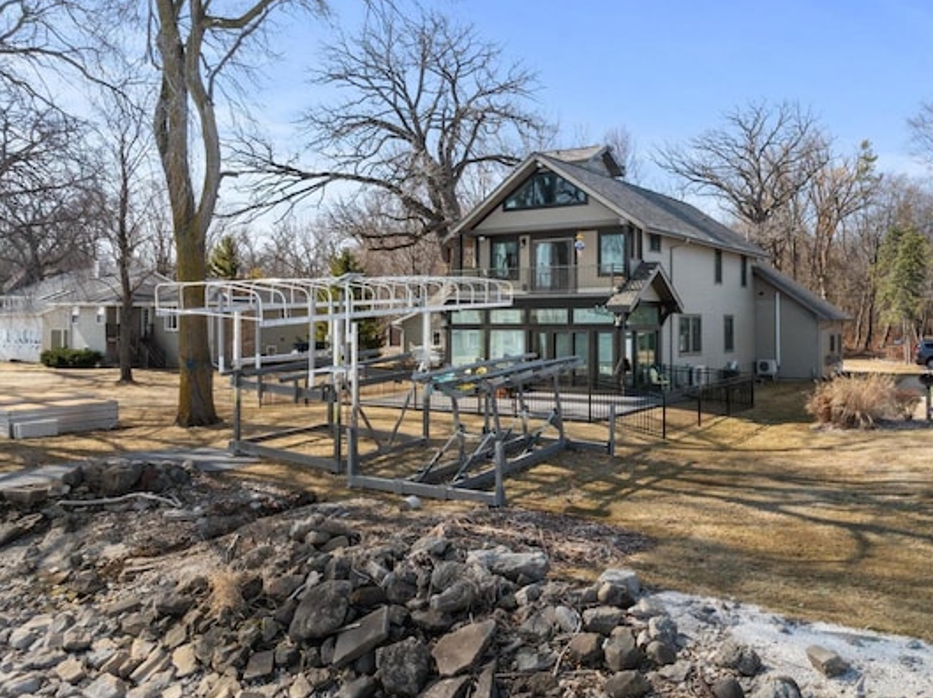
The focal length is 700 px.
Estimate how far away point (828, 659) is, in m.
5.047
